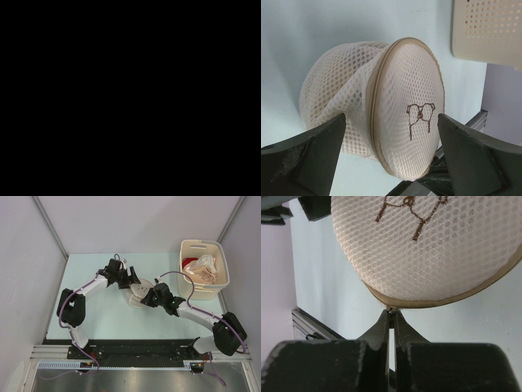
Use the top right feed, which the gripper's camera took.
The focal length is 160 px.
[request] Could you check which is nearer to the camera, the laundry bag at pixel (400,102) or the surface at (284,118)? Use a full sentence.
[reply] Depth-wise, of the laundry bag at pixel (400,102) and the surface at (284,118), the nearer is the laundry bag at pixel (400,102).
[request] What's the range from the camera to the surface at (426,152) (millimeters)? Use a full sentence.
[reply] The camera is separated from the surface at (426,152) by 190 millimeters.
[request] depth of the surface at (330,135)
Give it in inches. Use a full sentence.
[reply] The z-distance from the camera to the surface at (330,135) is 4.4 inches.
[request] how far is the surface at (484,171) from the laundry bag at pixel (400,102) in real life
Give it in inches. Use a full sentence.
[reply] Measured in 3D, the distance from the laundry bag at pixel (400,102) to the surface at (484,171) is 3.5 inches.
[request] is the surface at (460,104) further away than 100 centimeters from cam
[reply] No
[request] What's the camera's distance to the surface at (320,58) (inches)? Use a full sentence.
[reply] Measured from the camera, the surface at (320,58) is 7.5 inches away.
